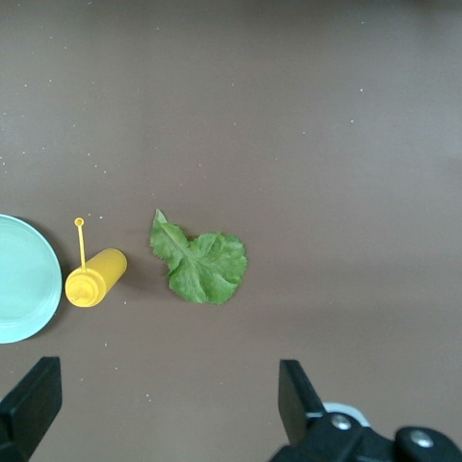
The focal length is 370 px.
Consider two statements: the yellow squeeze bottle at <91, 281> is to the right of the lettuce leaf, and the yellow squeeze bottle at <91, 281> is to the left of the lettuce leaf. Which statement fails, the second claim or the first claim?
=> the first claim
Should a centred tool travel away from or towards the left side of the frame to grab the yellow squeeze bottle at <91, 281>?
=> towards
